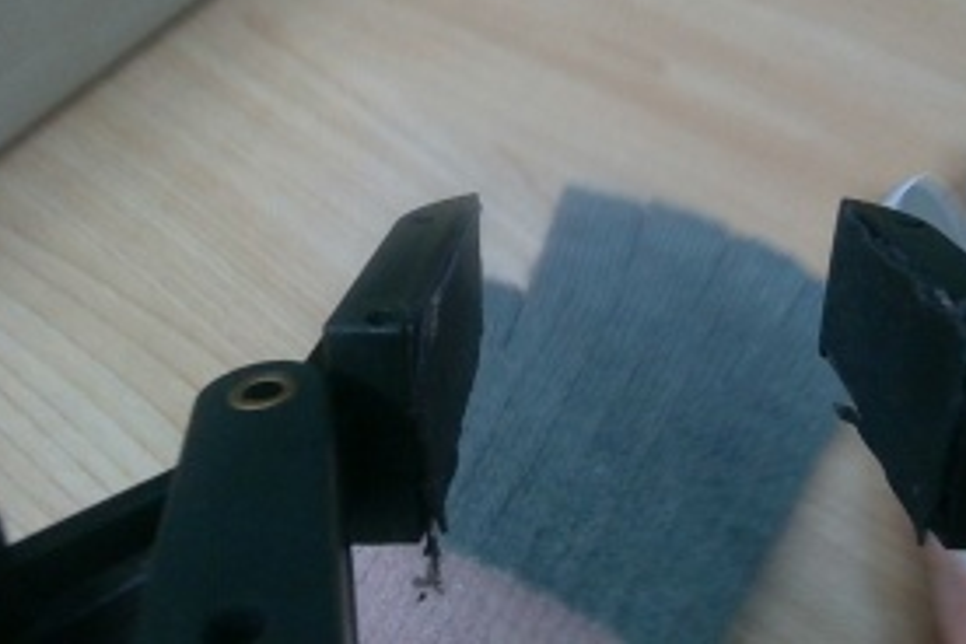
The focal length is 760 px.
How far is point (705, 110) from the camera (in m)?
0.246
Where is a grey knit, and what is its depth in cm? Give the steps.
Position in the image: (663, 383)
Edge pixels: (547, 590), (727, 230)
Apparent size = sqrt((727 - 547)^2 + (590 - 230)^2) = 402 px
True size: about 10.1 cm
Depth = focal length * true size / apparent size = 760 * 10.1 / 402 = 19.1 cm
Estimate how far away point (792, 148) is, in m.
0.236
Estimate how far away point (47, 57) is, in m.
0.236
